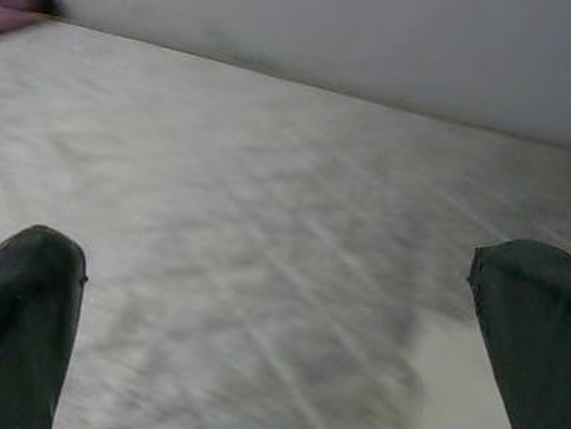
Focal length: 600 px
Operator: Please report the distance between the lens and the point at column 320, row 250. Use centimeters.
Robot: Estimated at 79.9cm.
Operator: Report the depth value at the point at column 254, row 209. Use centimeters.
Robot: 85.2cm or so.
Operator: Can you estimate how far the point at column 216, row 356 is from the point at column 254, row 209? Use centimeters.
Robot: About 29.1cm.
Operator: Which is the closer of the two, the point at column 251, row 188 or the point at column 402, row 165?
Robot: Pretty sure it's the point at column 251, row 188.
